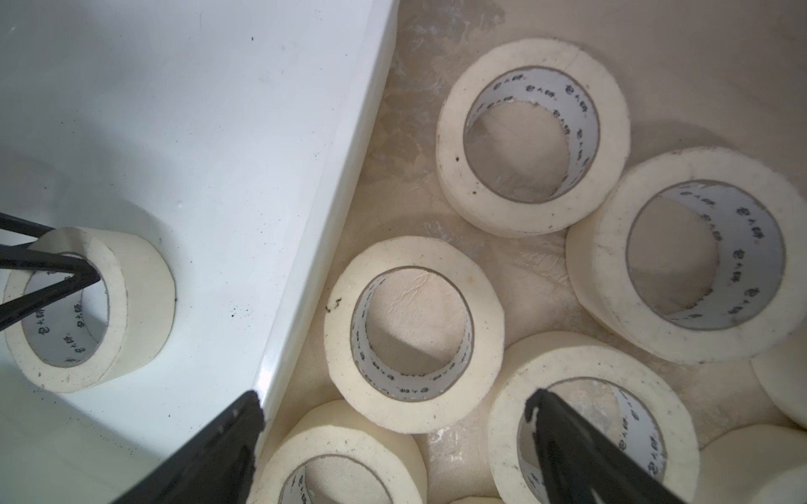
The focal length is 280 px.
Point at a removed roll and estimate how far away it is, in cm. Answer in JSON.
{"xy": [544, 72], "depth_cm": 18.0}
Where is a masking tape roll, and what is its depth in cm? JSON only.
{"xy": [77, 340], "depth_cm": 24.3}
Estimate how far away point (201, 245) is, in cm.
24.3
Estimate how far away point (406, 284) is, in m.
0.22
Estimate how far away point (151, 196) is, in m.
0.25
